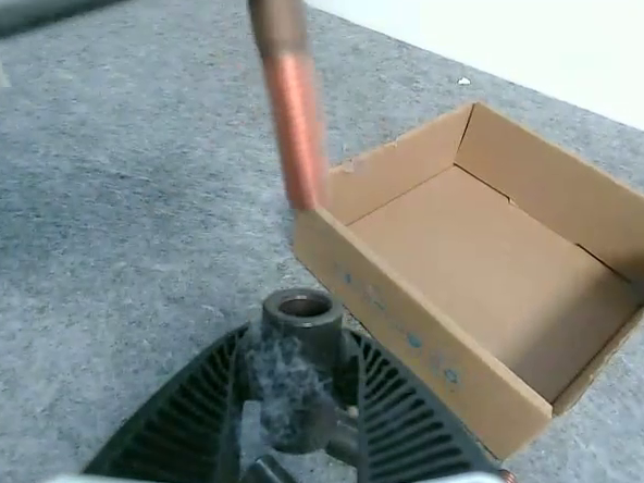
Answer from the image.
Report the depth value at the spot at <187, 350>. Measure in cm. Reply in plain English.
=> The camera is separated from the spot at <187, 350> by 24.3 cm.
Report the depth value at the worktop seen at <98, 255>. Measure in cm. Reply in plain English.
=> The camera is separated from the worktop seen at <98, 255> by 28.0 cm.
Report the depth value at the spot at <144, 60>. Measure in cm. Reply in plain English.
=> The camera is separated from the spot at <144, 60> by 42.8 cm.
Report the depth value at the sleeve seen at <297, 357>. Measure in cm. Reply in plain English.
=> The camera is separated from the sleeve seen at <297, 357> by 10.6 cm.
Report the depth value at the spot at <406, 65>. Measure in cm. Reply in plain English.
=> The camera is separated from the spot at <406, 65> by 45.0 cm.
